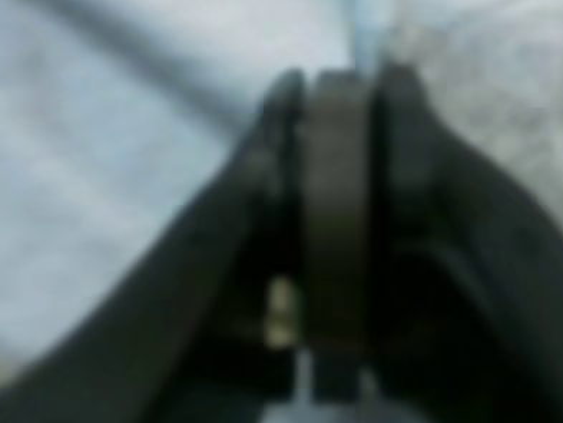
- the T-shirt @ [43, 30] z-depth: 24 cm
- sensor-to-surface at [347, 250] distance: 9 cm
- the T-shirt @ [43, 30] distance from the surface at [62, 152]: 4 cm
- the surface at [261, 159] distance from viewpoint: 10 cm
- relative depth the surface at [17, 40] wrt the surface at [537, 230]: 17 cm
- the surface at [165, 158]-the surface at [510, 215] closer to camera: The surface at [510, 215]
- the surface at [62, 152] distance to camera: 24 cm
